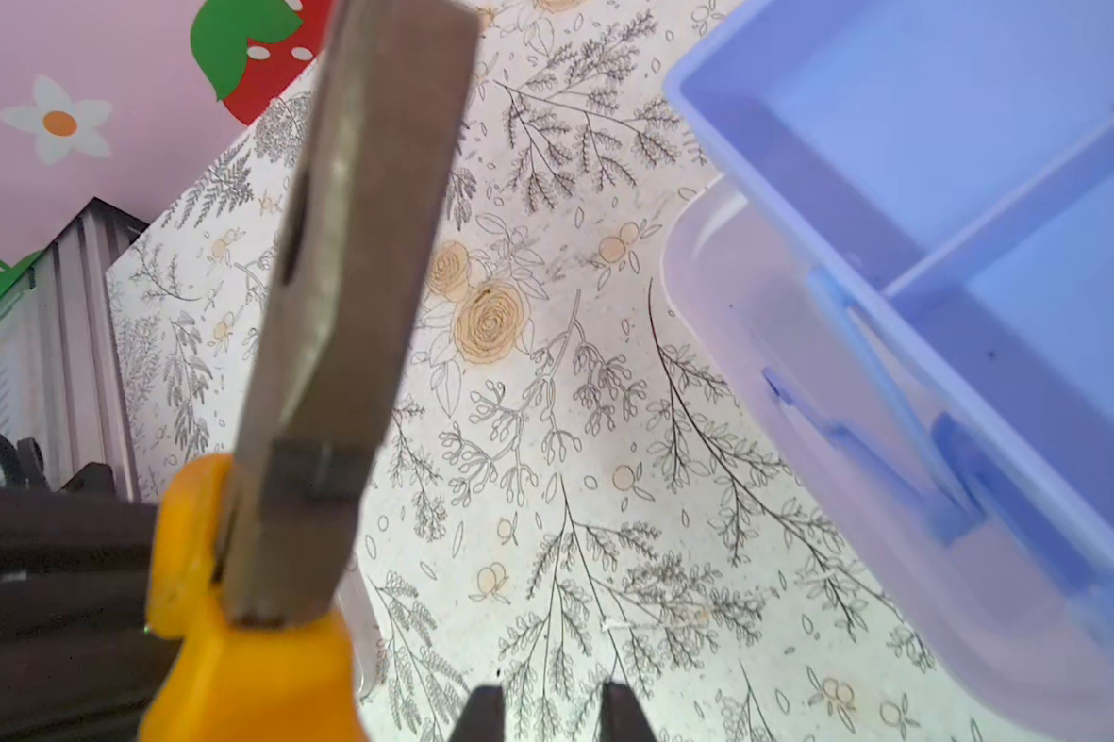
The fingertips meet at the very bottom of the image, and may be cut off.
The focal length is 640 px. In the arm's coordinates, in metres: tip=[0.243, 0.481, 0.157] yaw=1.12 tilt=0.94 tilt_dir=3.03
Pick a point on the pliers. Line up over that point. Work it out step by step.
Pliers: pixel (340, 255)
Where the gripper would land: (542, 725)
Gap right in the picture ≈ 0.013 m (as if seen from straight overhead; perspective puts the point's pixel left of the landing spot)
Gap up in the picture ≈ 0.036 m
Picture right, in the arm's axes = (cos(yaw), sin(yaw)) = (cos(1.12), sin(1.12)) = (0.436, 0.900)
Picture up, in the arm's axes = (-sin(yaw), cos(yaw)) = (-0.900, 0.436)
Move = gap right × picture right + gap up × picture up = 0.013 × (0.436, 0.900) + 0.036 × (-0.900, 0.436) = (-0.027, 0.027) m
New position = tip + move = (0.243, 0.481) + (-0.027, 0.027) = (0.216, 0.508) m
Length of the move = √((-0.027)² + 0.027²) = 0.038 m
Already lined up (within 0.02 m)? 0.038 ≥ 0.02, so no
